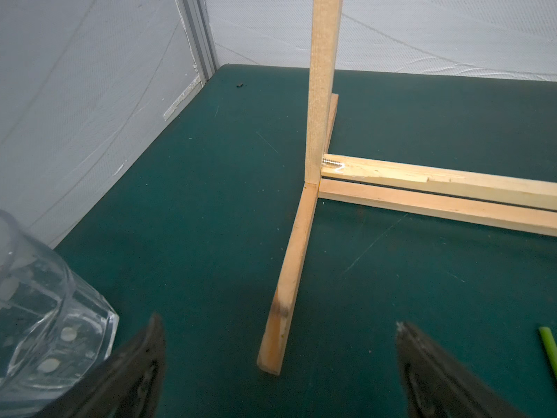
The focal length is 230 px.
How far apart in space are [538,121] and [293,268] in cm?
32.6

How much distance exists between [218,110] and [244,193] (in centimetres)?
16.0

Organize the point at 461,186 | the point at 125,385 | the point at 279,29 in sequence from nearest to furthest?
the point at 125,385 → the point at 461,186 → the point at 279,29

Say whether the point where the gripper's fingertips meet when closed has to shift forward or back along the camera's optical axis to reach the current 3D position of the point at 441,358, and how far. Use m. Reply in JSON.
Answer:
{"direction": "back", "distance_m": 0.025}

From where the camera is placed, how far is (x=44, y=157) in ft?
0.81

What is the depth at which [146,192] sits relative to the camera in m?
0.24

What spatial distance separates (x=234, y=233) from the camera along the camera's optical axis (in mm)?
198

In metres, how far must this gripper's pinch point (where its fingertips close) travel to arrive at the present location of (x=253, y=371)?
0.06

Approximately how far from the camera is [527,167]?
216 millimetres

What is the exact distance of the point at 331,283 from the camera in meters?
0.17

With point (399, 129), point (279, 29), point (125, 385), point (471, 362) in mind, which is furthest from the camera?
point (279, 29)

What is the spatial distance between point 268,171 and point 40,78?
0.791ft

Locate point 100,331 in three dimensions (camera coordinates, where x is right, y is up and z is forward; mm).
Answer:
(-112, -72, 151)

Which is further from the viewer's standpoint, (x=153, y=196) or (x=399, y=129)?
(x=399, y=129)

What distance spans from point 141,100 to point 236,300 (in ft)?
1.05

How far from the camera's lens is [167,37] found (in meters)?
0.36

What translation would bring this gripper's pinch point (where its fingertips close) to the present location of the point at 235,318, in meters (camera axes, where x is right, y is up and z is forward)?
(-0.030, -0.021, 0.062)

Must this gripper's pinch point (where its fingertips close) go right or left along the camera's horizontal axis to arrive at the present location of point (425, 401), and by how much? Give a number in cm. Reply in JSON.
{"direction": "right", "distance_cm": 4.9}

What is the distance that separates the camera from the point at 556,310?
0.14 meters

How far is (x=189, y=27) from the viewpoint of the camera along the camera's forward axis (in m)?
0.38

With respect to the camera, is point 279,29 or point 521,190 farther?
point 279,29

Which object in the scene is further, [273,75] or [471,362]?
[273,75]

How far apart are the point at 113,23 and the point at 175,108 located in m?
0.13

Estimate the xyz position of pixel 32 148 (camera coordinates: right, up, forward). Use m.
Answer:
(-0.247, 0.057, 0.236)

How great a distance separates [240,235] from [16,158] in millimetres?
232

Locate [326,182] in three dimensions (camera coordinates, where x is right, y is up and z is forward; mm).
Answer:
(41, 22, 201)

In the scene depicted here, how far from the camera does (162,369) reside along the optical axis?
0.10 metres
